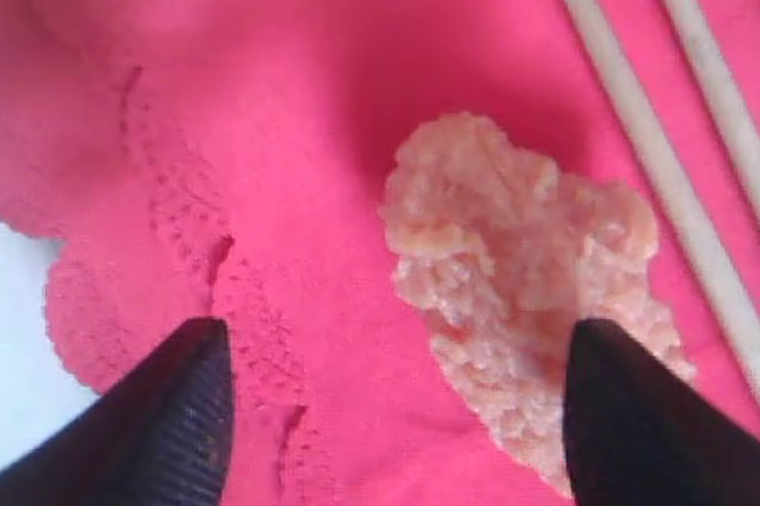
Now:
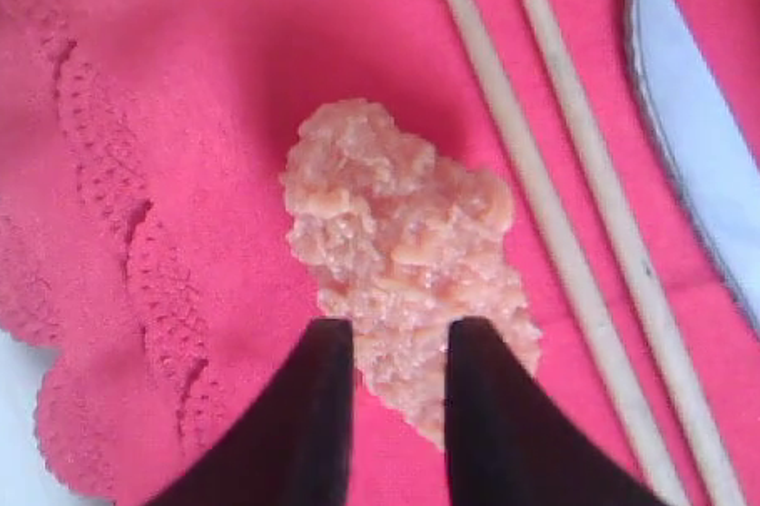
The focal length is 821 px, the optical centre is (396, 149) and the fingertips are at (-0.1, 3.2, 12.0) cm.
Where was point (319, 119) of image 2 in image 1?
[420, 142]
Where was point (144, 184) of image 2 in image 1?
[224, 219]
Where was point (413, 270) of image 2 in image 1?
[543, 315]
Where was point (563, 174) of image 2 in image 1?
[708, 178]
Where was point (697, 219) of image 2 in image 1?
out of view
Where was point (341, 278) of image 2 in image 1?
[457, 323]
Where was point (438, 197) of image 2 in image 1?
[567, 227]
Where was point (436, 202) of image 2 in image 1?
[566, 233]
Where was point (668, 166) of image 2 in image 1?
out of view
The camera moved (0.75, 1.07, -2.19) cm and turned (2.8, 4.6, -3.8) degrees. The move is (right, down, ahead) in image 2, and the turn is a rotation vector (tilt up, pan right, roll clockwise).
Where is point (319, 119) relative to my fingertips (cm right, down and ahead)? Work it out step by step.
Same point in image 1: (420, 142)
Lens distortion: small
Without the rotation = (420, 142) rotated by (-2.8, -4.6, 3.8) degrees = (353, 182)
Disparity in y = 182 - 119 = 63 px
Pixels from centre = 182 - 149 = 33 px
Depth = (focal length * move down - pixels from centre * move ahead) / disparity = (821 * 1.07 - 33 * (-2.19)) / 63 = (878.47 - (-72.27)) / 63 = 950.74 / 63 = 15.1 cm
Right of the camera = (x - centre x) * depth / focal length = (319 - 396) * 15.1 / 821 = -1.4 cm
Down from the camera = (y - centre y) * depth / focal length = (119 - 149) * 15.1 / 821 = -0.6 cm
From the fingertips = (right, down, depth) - fingertips = (-1.4, -0.6, 15.1) - (-0.1, 3.2, 12.0) = (-1.3, -3.8, 3.1) cm
Between the fingers? no
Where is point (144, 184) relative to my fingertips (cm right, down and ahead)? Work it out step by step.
Same point in image 1: (224, 219)
Lens distortion: small
Without the rotation = (224, 219) rotated by (-2.8, -4.6, 3.8) degrees = (147, 247)
Disparity in y = 247 - 184 = 63 px
Pixels from centre = 247 - 149 = 98 px
Depth = (focal length * move down - pixels from centre * move ahead) / disparity = (821 * 1.07 - 98 * (-2.19)) / 63 = (878.47 - (-214.62)) / 63 = 1093.09 / 63 = 17.4 cm
Right of the camera = (x - centre x) * depth / focal length = (144 - 396) * 17.4 / 821 = -5.3 cm
Down from the camera = (y - centre y) * depth / focal length = (184 - 149) * 17.4 / 821 = 0.7 cm
From the fingertips = (right, down, depth) - fingertips = (-5.3, 0.7, 17.4) - (-0.1, 3.2, 12.0) = (-5.2, -2.5, 5.4) cm
Between the fingers? no
